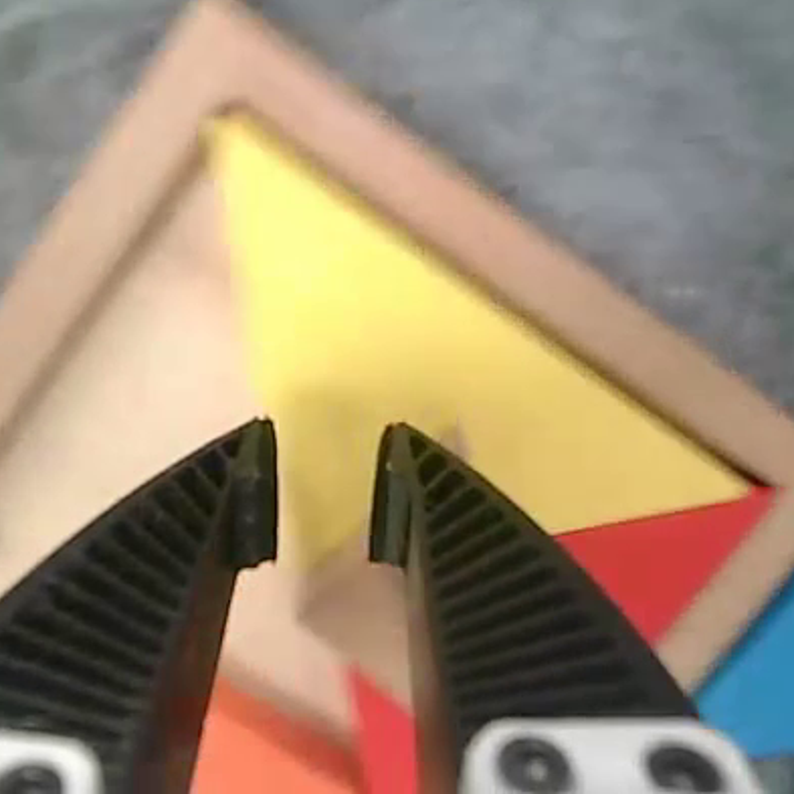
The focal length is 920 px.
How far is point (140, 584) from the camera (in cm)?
9.5
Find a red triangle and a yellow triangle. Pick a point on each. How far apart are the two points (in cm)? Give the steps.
Red triangle: at (653, 562), depth ≈ 14.3 cm
Yellow triangle: at (370, 338), depth ≈ 13.6 cm
Gap in the image plane ≈ 5.6 cm
Depth gap = 14.3 − 13.6 = 0.7 cm
Total distance = √(gap in the image plane² + depth gap²) = √(5.6² + 0.7²) = 5.6 cm
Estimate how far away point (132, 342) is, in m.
0.141
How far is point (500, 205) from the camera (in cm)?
14.2
